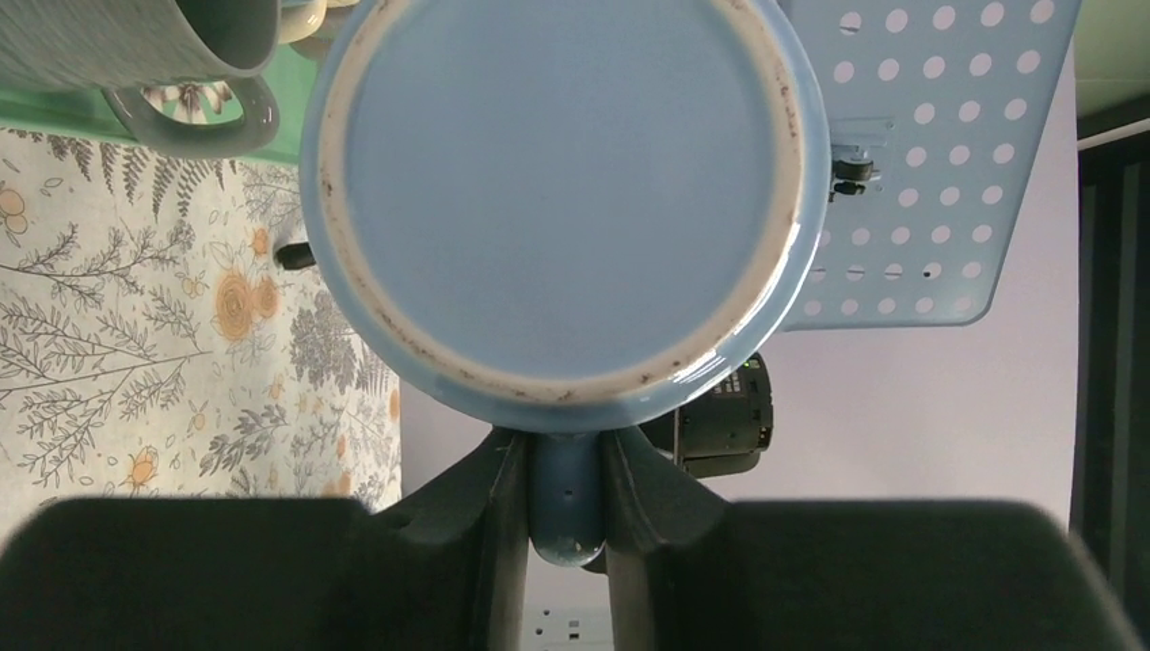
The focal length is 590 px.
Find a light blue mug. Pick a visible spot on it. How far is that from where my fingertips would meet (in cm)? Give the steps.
Where the fingertips would meet: pixel (569, 405), depth ~ 14.9 cm
Light blue mug: pixel (564, 159), depth ~ 11.1 cm
Ahead = object depth - fingertip depth = 11.1 - 14.9 = -3.8 cm
Right of the fingertips ~ 0.0 cm
Down from the fingertips ~ -5.2 cm
Straight-line distance = sqrt(ahead**2 + right**2 + down**2) = sqrt((-3.8)**2 + 0.0**2 + (-5.2)**2) = 6.4 cm
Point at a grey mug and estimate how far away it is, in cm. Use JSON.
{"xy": [117, 46], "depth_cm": 18.7}
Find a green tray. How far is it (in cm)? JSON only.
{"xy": [69, 114], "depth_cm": 24.0}
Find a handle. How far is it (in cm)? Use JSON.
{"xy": [233, 139], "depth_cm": 25.6}
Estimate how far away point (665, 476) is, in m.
0.093
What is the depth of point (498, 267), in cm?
11.1
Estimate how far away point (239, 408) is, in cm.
37.3
